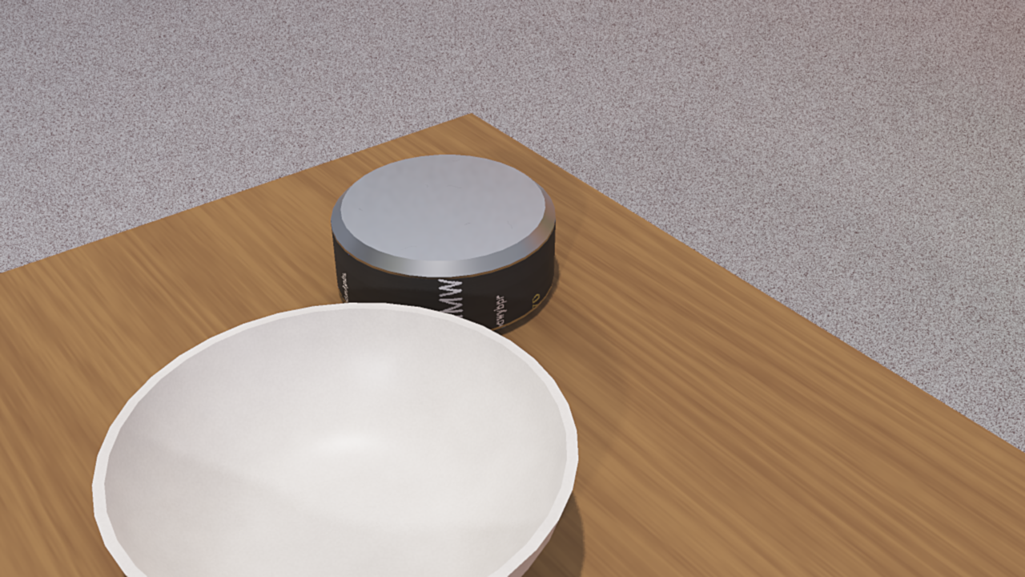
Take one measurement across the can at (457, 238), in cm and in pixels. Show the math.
Physical span ≈ 8.5 cm
Opposite edges: (331, 214), (554, 257)
Span in the image = √((554 - 331)² + (257 - 214)²) = 227 px
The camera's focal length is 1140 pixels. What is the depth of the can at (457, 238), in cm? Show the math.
Distance from the camera = focal length × physical span / span in the image = 1140 × 8.5 / 227 = 42.7 cm
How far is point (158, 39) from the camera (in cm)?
216.9
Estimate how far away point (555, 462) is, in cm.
32.1
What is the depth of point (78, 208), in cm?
166.8
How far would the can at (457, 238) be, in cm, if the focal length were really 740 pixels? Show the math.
Distance from the camera = focal length × physical span / span in the image = 740 × 8.5 / 227 = 27.7 cm
